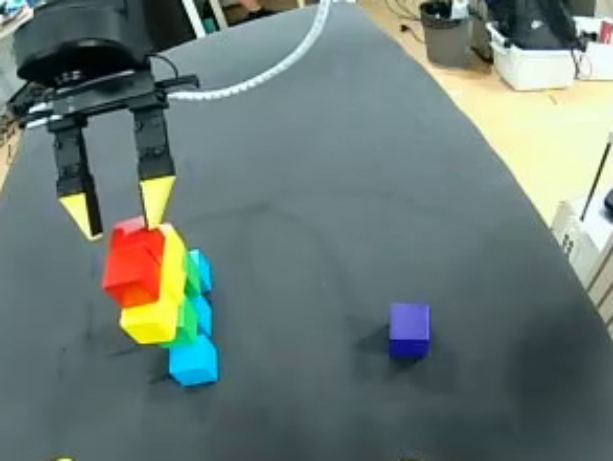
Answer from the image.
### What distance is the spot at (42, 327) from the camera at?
about 40.9 centimetres

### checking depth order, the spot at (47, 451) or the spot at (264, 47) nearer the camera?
the spot at (47, 451)

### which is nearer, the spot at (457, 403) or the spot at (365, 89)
the spot at (457, 403)

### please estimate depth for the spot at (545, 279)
about 35.3 centimetres

